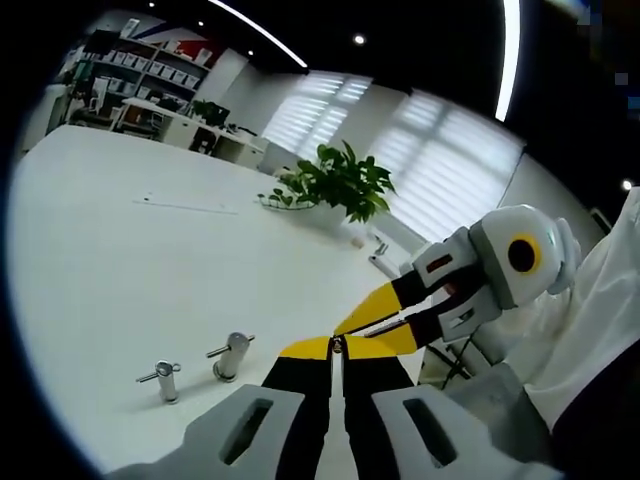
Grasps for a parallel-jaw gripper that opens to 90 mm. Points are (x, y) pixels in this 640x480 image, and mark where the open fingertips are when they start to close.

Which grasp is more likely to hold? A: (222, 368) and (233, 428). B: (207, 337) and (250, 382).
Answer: B

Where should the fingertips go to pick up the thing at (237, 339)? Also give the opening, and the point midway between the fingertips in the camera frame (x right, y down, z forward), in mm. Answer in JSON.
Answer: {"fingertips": [[207, 350], [244, 377]], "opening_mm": 41, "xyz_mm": [-96, 107, 149]}

